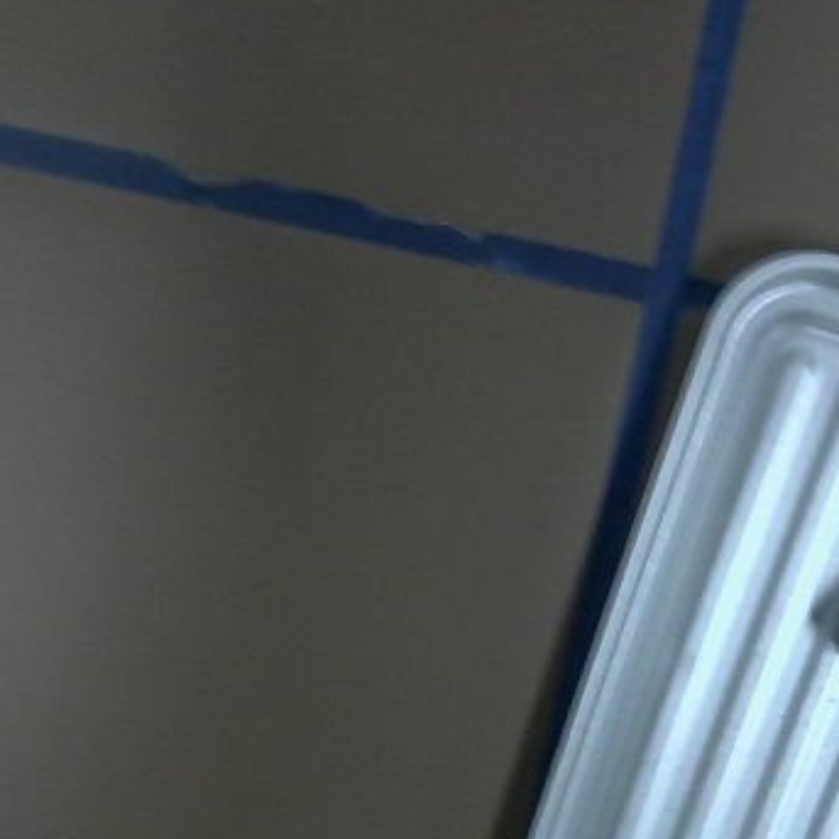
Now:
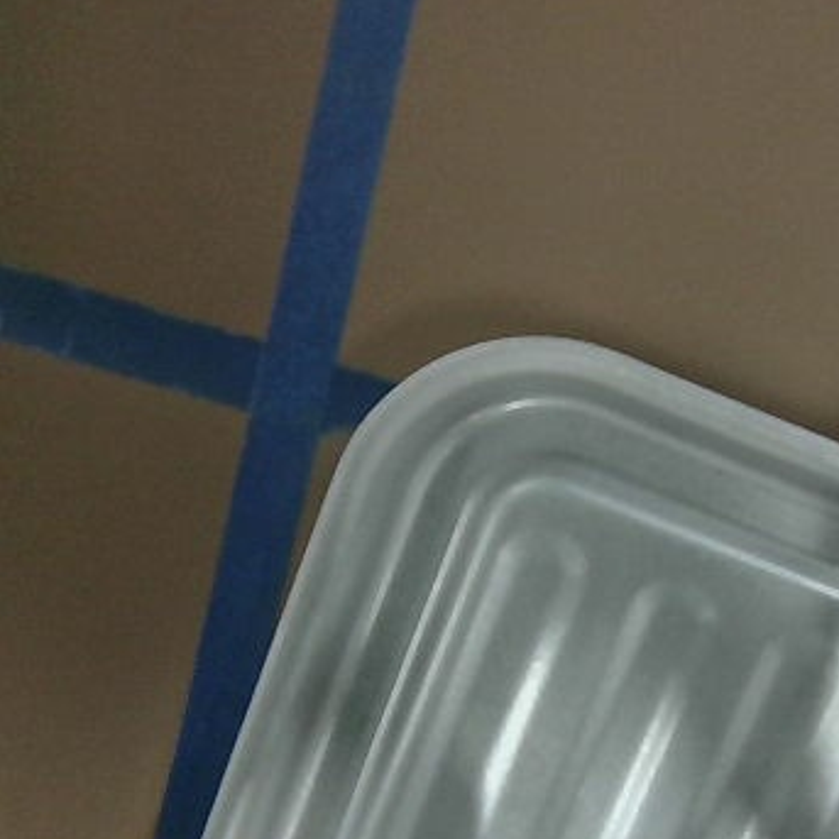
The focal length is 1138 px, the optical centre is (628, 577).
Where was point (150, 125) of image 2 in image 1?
[594, 163]
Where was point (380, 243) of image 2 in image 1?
[709, 213]
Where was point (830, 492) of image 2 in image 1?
out of view
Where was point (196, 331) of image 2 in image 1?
[618, 265]
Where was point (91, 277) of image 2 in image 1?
[566, 242]
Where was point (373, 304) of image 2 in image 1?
[706, 244]
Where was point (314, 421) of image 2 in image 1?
[678, 307]
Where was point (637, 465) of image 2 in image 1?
out of view
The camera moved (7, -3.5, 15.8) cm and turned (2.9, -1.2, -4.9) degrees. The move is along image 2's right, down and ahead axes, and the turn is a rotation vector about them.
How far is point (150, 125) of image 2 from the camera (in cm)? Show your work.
Match in image 1: (594, 163)
Lens distortion: small
Without the rotation = (594, 163) rotated by (-2.9, 1.2, 4.9) degrees = (651, 227)
Shift in x = 651 - 150 = 501 px
Pixels from centre = 651 - 628 = 23 px
Depth = (focal length * move right - pixels from centre * move ahead) / shift = (1138 * 7 - 23 * 15.8) / 501 = (7966 - 363.4) / 501 = 7602.6 / 501 = 15.2 cm
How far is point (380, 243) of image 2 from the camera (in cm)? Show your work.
Match in image 1: (709, 213)
Lens distortion: small
Without the rotation = (709, 213) rotated by (-2.9, 1.2, 4.9) degrees = (760, 284)
Shift in x = 760 - 380 = 380 px
Pixels from centre = 760 - 628 = 132 px
Depth = (focal length * move right - pixels from centre * move ahead) / shift = (1138 * 7 - 132 * 15.8) / 380 = (7966 - 2085.6) / 380 = 5880.4 / 380 = 15.5 cm
